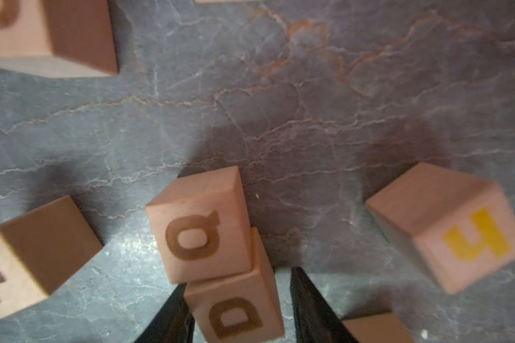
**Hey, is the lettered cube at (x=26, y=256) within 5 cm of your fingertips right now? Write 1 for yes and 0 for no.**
0

